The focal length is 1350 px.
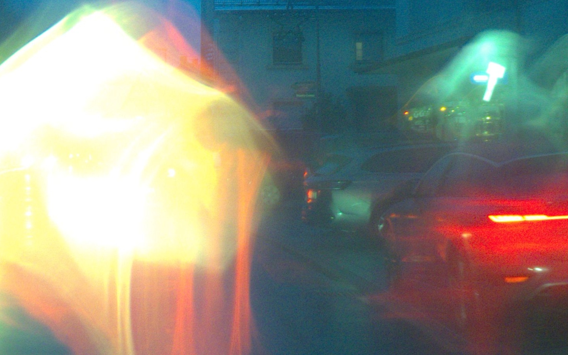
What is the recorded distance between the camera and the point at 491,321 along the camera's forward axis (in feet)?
33.2

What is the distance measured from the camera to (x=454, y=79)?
35.5 m

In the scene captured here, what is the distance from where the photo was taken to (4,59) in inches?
1785

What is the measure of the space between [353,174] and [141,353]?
9839 millimetres

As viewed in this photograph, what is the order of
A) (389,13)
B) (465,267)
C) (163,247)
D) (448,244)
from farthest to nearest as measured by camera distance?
(389,13)
(163,247)
(448,244)
(465,267)

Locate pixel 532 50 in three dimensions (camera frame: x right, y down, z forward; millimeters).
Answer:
(5491, -2778, 29871)

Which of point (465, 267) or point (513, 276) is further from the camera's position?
point (465, 267)

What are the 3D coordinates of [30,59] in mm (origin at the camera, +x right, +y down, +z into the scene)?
(-8596, -3969, 45511)

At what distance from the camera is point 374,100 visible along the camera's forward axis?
5107 cm

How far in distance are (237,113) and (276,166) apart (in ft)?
64.5

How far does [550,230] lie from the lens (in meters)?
9.78

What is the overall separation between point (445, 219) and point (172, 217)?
2130cm

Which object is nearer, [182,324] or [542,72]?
[182,324]

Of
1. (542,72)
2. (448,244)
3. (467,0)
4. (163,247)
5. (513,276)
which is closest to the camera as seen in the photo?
(513,276)

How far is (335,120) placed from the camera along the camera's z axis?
160ft

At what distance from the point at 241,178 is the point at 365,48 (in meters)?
21.0

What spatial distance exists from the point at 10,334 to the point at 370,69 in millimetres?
40774

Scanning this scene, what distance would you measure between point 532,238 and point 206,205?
22.5 m

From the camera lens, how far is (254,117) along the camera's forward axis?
50569 mm

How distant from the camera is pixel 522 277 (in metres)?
9.75

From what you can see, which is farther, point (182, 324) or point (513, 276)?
point (182, 324)

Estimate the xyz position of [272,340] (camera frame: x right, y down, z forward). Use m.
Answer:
(-0.09, 1.26, 10.48)

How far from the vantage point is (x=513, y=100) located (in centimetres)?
3076
